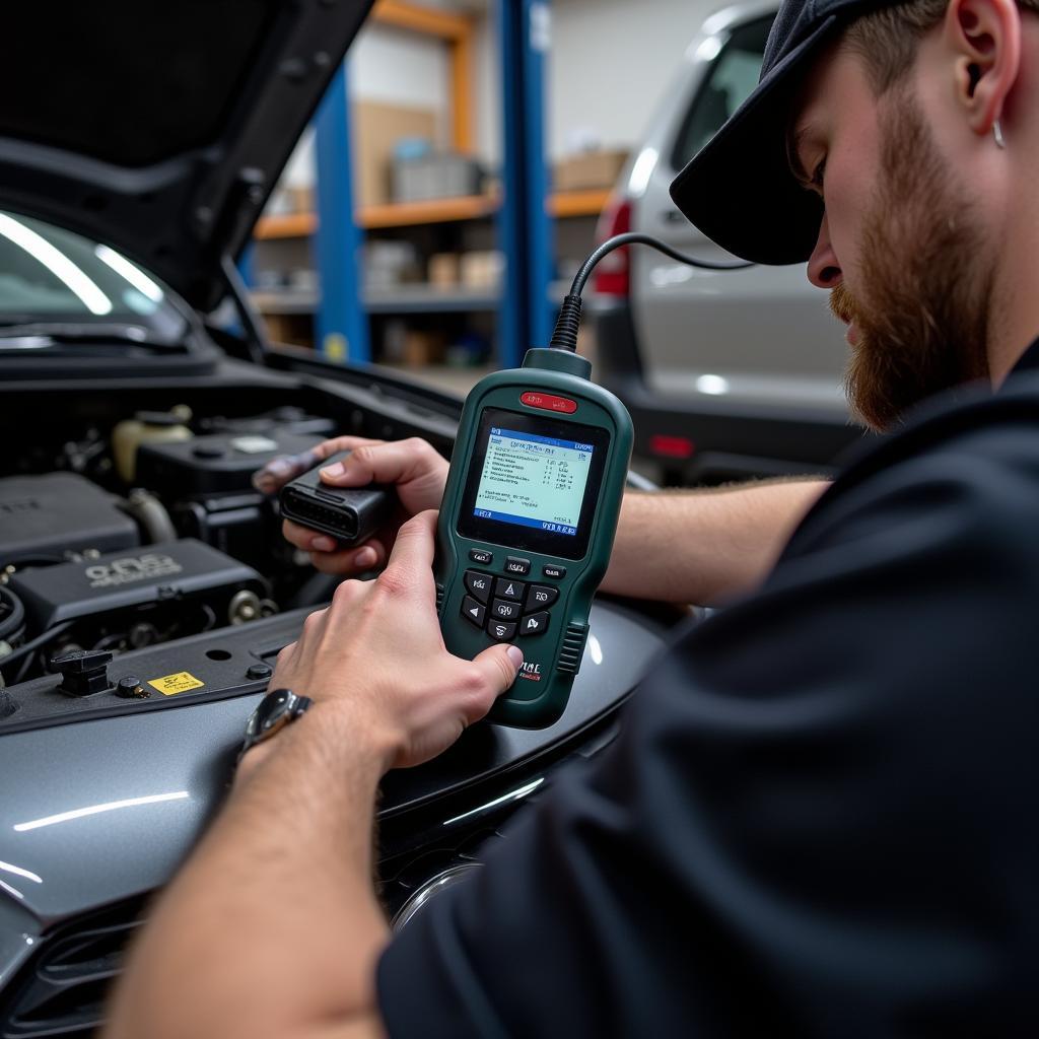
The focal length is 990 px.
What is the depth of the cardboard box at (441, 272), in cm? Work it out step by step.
Edge pixels: (443, 253), (443, 291)
Real span ≈ 22.8 cm
Span in pixels = 291 - 253 = 38 px
Distance = focal length · real span / span in pixels = 990 · 22.8 / 38 = 594.0 cm
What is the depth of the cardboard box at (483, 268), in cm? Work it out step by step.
Edge pixels: (459, 270), (502, 270)
Real span ≈ 24.6 cm
Span in pixels = 502 - 459 = 43 px
Distance = focal length · real span / span in pixels = 990 · 24.6 / 43 = 566.4 cm
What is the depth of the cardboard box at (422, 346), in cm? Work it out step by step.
Edge pixels: (402, 349), (442, 349)
Real span ≈ 27.1 cm
Span in pixels = 442 - 402 = 40 px
Distance = focal length · real span / span in pixels = 990 · 27.1 / 40 = 670.7 cm
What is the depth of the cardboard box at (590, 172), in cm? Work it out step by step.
Edge pixels: (552, 169), (624, 166)
Real span ≈ 37.5 cm
Span in pixels = √((624 - 552)² + (169 - 166)²) = 72 px
Distance = focal length · real span / span in pixels = 990 · 37.5 / 72 = 515.6 cm
